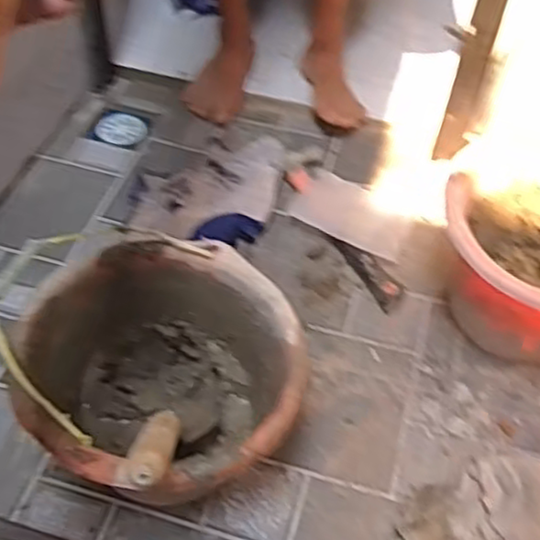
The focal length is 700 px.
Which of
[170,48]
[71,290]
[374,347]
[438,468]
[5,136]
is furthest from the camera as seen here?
[170,48]

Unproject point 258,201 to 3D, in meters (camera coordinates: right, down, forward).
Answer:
(-0.018, -0.103, 1.046)

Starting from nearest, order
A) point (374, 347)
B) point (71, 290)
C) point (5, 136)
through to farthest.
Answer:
point (71, 290) < point (374, 347) < point (5, 136)

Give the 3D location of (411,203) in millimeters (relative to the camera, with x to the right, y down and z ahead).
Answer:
(222, -105, 1110)

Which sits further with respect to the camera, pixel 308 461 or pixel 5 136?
pixel 5 136

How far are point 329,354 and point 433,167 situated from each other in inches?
16.39

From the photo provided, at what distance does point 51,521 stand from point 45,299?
0.252 metres

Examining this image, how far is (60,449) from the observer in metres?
0.624

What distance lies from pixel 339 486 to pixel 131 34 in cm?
95.5

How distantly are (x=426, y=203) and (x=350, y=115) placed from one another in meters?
0.215

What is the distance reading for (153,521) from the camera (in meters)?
0.774

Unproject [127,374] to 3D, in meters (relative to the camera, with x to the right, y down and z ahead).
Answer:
(-0.180, 0.132, 0.872)

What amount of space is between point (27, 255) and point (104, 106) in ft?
1.984

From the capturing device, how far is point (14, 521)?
0.763 meters

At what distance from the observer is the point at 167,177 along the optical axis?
110.5 cm

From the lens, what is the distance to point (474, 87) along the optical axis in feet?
3.461

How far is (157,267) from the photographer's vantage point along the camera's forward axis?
77.8 centimetres

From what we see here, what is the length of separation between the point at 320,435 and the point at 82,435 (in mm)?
333

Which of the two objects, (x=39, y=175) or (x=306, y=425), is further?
(x=39, y=175)

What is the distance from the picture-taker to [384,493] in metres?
0.797

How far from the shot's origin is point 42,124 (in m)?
1.127

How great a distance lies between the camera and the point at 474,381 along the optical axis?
90.0 cm

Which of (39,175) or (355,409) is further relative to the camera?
(39,175)
